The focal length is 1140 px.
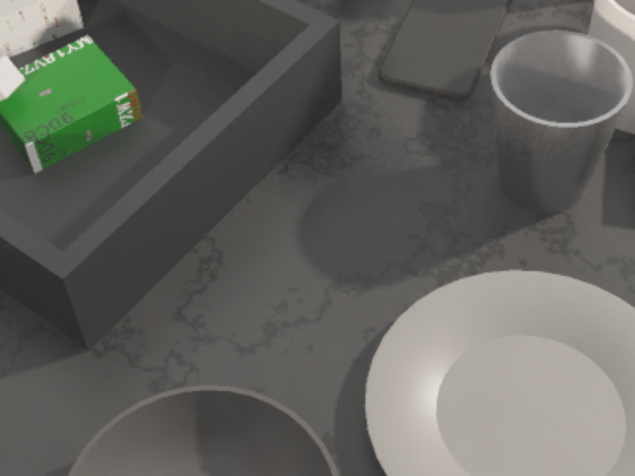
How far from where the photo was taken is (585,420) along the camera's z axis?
2.113ft

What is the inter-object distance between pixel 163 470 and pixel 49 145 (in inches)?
10.02

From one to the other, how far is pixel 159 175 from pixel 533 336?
241 millimetres

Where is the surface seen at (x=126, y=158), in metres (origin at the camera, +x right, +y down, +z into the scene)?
(-0.132, -0.055, 0.780)

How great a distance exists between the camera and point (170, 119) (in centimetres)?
80.2

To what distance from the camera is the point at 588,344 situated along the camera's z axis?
67.1 cm

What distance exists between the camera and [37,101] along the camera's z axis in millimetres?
777

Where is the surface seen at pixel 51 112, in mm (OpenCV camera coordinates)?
(-183, -86, 770)

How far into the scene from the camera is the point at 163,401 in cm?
62.4

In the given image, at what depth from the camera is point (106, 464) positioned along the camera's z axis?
0.613 meters

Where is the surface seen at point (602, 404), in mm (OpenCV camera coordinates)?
(160, 93, 650)

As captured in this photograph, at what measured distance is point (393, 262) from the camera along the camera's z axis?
72.1 cm

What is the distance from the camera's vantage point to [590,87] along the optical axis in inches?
28.46

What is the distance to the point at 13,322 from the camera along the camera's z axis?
702 millimetres
